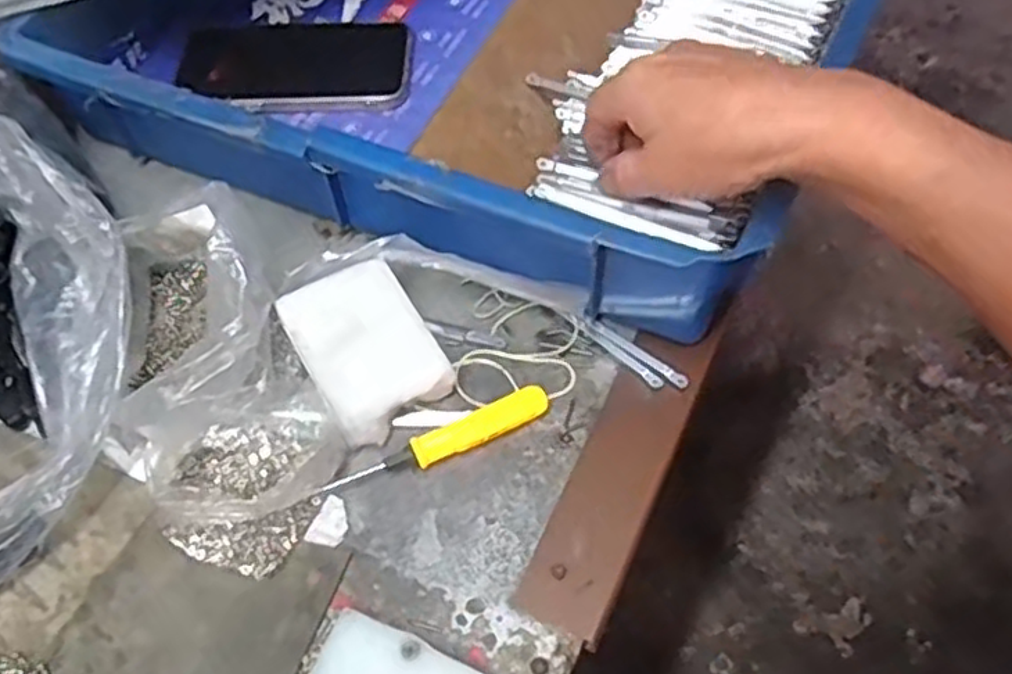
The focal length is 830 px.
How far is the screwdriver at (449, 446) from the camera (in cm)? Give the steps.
Edges: (324, 493), (547, 393)
Actual span across the view ≈ 11.6 cm
Span in the image = √((547 − 324)² + (493 − 393)²) = 244 px
Depth = focal length × actual span ÷ span in the image = 830 × 11.6 ÷ 244 = 39.5 cm
